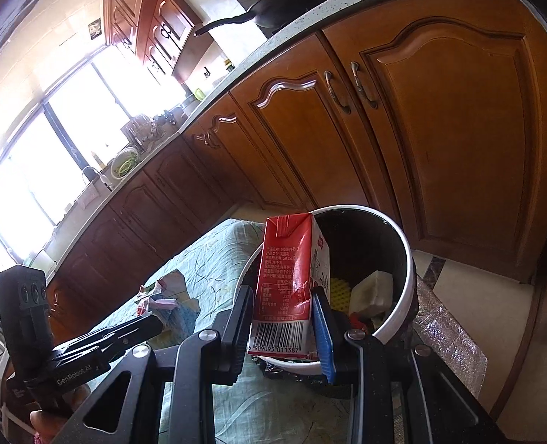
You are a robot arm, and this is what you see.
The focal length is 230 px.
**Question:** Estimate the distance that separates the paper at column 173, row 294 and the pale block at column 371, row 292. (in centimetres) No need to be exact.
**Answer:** 23cm

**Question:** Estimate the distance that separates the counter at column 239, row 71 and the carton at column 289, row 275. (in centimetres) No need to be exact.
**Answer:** 67cm

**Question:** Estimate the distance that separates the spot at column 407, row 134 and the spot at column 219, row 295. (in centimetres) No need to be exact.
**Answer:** 48cm

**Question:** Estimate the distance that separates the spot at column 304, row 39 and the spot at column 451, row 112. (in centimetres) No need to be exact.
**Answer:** 33cm

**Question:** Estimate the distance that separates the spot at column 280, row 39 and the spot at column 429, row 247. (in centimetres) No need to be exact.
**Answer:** 71cm

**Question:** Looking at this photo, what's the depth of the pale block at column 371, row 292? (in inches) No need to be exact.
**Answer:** 10in

